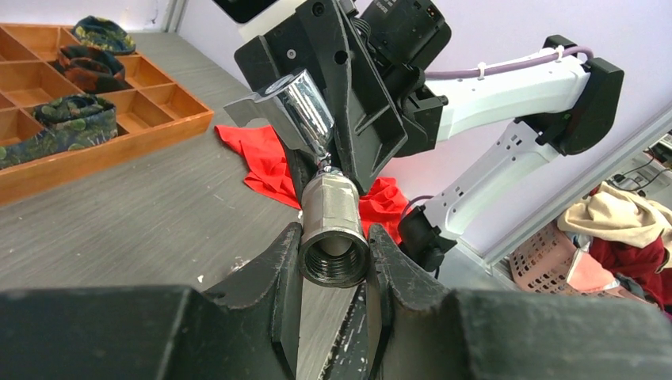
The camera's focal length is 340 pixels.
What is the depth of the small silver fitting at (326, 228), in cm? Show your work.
True size ~ 2.2 cm
Opposite edges: (303, 228), (361, 228)
Apparent size = 361 - 303 = 58 px
Distance from the camera = focal length * true size / apparent size = 340 * 2.2 / 58 = 12.9 cm
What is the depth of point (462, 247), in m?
0.852
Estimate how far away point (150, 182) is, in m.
0.489
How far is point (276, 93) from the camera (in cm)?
15.1
